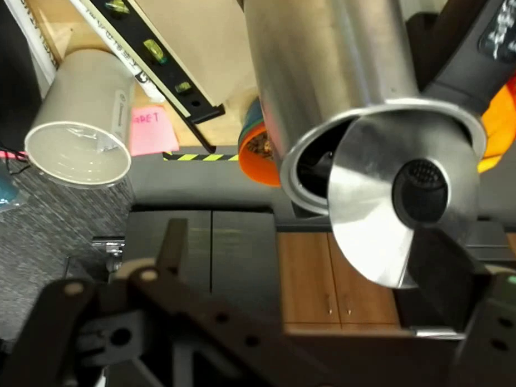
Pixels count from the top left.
The overall length of the beige cup at [78, 136] works out to 142 mm.
The real width of the beige cup at [78, 136] is roughly 85 mm.
In camera coordinates, the beige cup at [78, 136] has a depth of 451 mm.
